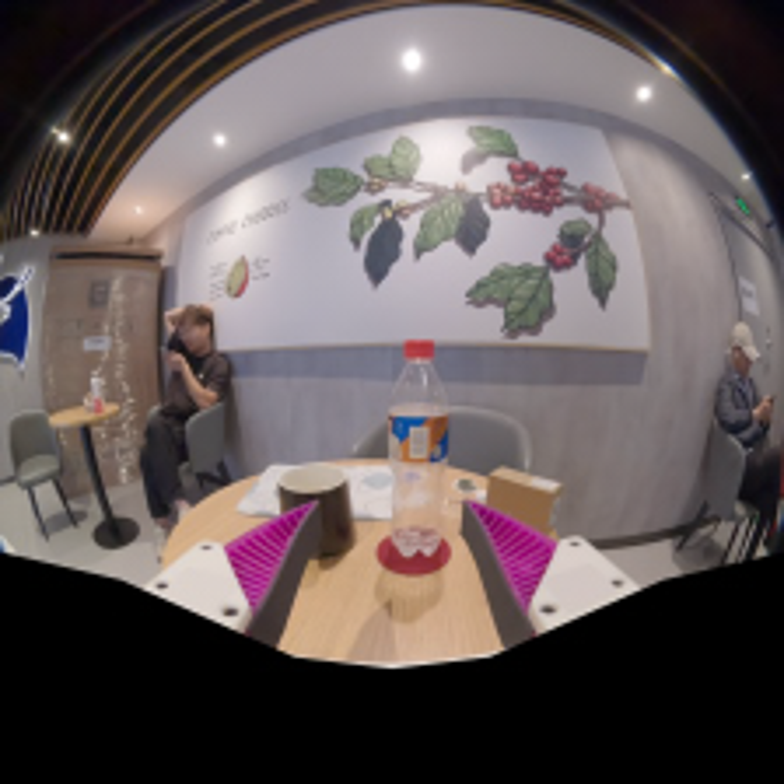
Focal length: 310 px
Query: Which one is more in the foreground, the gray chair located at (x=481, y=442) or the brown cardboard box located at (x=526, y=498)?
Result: The brown cardboard box is closer.
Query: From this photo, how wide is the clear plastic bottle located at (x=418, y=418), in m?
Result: roughly 0.054 meters
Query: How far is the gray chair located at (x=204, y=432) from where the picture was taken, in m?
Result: Approximately 1.462 meters.
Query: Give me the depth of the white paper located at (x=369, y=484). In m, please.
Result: Somewhere near 0.536 meters.
